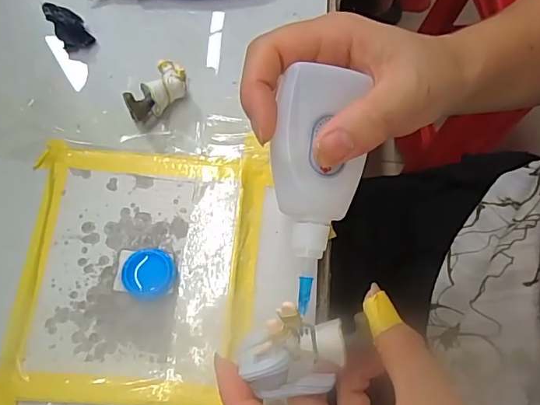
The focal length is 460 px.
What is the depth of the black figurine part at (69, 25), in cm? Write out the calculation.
Opposite edges: (47, 2), (80, 51)
Real span ≈ 4.0 cm
Span in the image = √((80 - 47)² + (51 - 2)²) = 59 px
Distance from the camera = focal length × real span / span in the image = 460 × 4.0 / 59 = 31.2 cm
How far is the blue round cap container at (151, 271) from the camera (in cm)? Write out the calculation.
Opposite edges: (119, 274), (177, 274)
Real span ≈ 3.3 cm
Span in the image = 177 - 119 = 58 px
Distance from the camera = focal length × real span / span in the image = 460 × 3.3 / 58 = 26.2 cm
